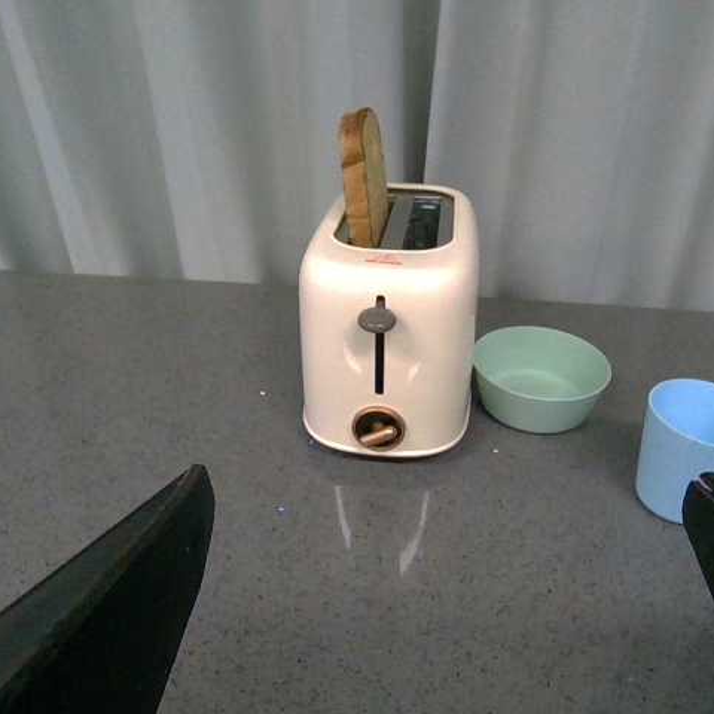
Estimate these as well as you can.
What is the remaining forward travel for the fingers to reach the cream toaster? Tell me briefly. I'd say 261 millimeters.
Quick one: lateral offset from the jaws to the cream toaster? Tell me briefly. Around 11 millimeters left.
